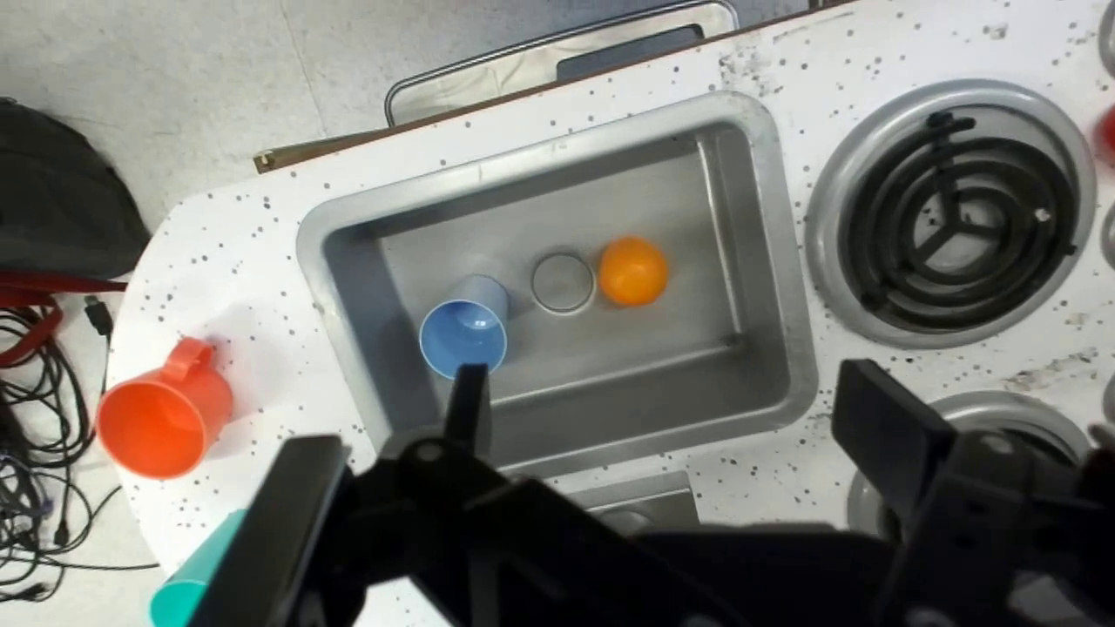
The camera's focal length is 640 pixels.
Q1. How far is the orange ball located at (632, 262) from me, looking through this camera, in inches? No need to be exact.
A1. 14 inches

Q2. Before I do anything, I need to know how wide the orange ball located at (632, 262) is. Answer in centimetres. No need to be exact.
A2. 4 centimetres

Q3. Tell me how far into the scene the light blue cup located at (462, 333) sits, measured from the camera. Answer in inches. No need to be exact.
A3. 14 inches

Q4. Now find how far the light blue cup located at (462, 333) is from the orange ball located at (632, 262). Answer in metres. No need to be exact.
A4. 0.11 metres

